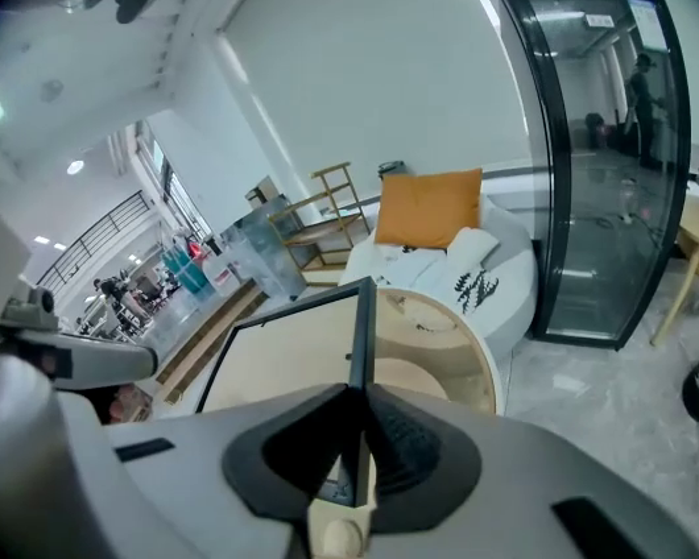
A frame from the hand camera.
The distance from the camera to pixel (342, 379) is 12.0 centimeters.
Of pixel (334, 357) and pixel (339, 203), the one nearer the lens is pixel (334, 357).
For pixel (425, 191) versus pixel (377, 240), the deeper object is pixel (377, 240).
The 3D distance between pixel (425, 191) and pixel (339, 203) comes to 101.7 centimeters.
